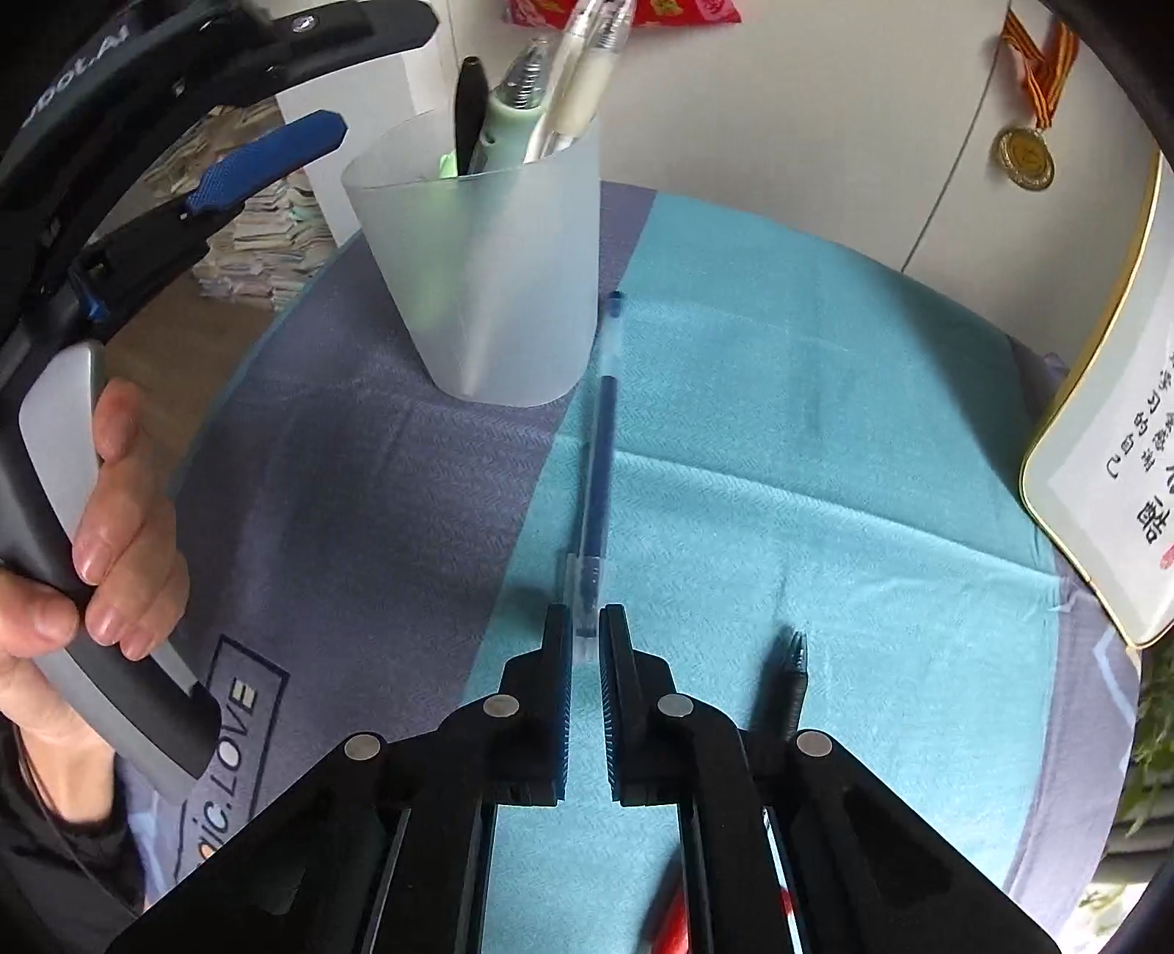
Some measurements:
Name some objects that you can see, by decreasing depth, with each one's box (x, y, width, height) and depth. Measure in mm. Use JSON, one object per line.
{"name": "paper stack", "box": [145, 101, 190, 209], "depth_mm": 650}
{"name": "translucent plastic cup", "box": [342, 112, 257, 295], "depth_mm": 112}

